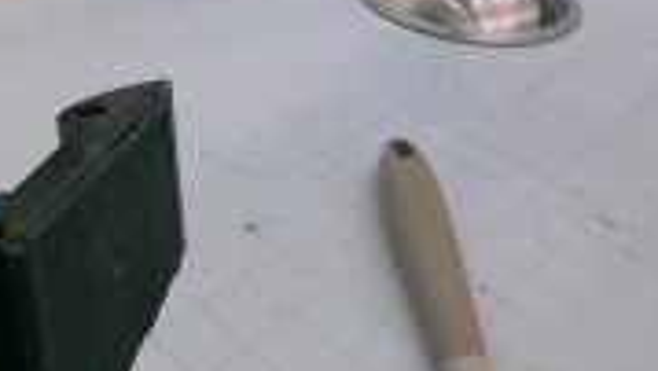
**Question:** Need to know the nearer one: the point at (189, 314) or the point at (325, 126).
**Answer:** The point at (189, 314).

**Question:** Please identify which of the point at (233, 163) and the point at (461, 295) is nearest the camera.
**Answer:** The point at (461, 295).

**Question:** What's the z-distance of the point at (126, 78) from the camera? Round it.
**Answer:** About 0.39 m.

